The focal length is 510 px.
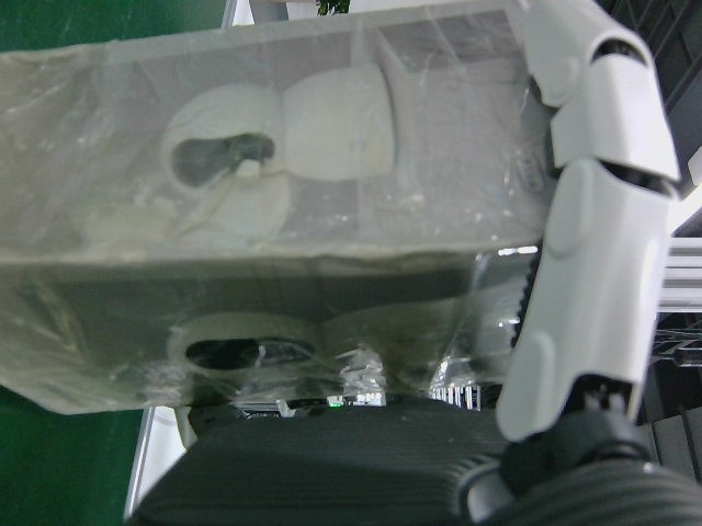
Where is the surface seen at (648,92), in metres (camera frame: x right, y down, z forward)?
(0.074, -0.044, 0.127)

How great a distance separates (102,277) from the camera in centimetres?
15.6

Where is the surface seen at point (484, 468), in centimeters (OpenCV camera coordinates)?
(2.7, 4.2, 10.5)

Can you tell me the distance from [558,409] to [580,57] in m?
0.092

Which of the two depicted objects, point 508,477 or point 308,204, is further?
point 308,204

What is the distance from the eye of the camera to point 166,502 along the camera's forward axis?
0.097 m

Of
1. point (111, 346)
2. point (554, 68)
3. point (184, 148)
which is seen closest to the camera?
point (554, 68)

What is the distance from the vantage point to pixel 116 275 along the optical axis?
15.5 centimetres

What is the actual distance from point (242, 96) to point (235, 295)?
0.073m

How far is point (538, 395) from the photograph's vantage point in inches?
4.22

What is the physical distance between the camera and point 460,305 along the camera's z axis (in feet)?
0.548

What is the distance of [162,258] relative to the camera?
14.9 cm

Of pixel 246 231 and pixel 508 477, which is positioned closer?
pixel 508 477

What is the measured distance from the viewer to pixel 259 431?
0.120 metres

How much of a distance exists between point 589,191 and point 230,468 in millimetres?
100

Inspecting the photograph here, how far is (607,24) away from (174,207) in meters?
0.134

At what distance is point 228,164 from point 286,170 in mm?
20

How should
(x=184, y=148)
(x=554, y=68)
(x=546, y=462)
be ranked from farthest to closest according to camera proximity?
(x=184, y=148) → (x=554, y=68) → (x=546, y=462)

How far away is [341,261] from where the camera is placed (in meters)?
0.146

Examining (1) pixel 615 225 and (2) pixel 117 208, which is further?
(2) pixel 117 208

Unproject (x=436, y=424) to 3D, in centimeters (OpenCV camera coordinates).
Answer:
(2.0, 3.8, 12.2)

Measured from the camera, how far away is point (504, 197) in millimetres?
148
